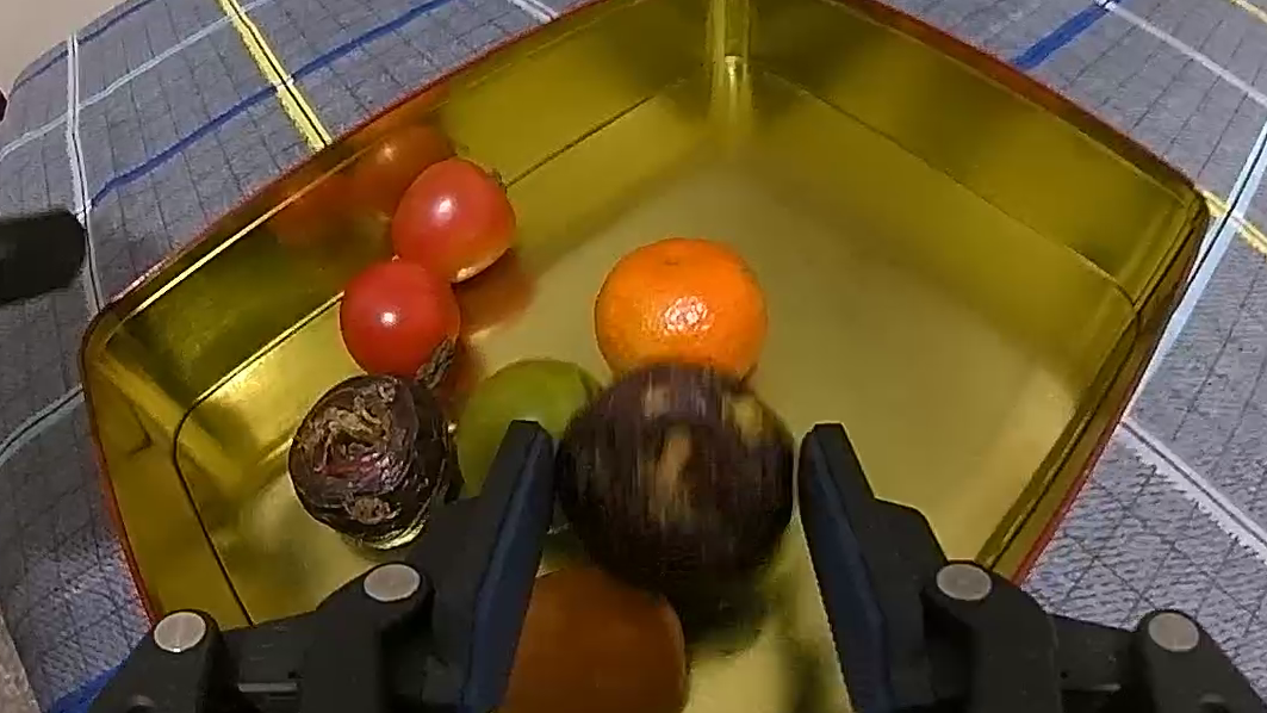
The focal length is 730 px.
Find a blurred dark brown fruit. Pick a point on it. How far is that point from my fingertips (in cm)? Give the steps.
Where the fingertips would meet: at (678, 457), depth ≈ 12.9 cm
Blurred dark brown fruit: at (679, 485), depth ≈ 10.1 cm
Forward = object depth - fingertip depth = 10.1 - 12.9 = -2.8 cm
Right of the fingertips ≈ 0.0 cm
Down from the fingertips ≈ -0.4 cm
Straight-line distance = √(forward² + right² + down²) = √((-2.8)² + 0.0² + (-0.4)²) = 2.8 cm
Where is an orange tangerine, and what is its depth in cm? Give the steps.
Position in the image: (679, 307)
Edge pixels: (594, 305), (766, 310)
Size in the image = √((766 - 594)² + (310 - 305)²) = 172 px
Physical size ≈ 3.9 cm
Depth = focal length · physical size / size in the image = 730 · 3.9 / 172 = 16.6 cm
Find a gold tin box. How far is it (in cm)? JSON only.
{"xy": [977, 211], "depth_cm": 21.3}
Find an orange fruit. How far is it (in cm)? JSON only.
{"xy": [602, 658], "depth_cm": 11.0}
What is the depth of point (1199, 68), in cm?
26.9
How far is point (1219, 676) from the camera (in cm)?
5.2
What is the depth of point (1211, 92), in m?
0.258
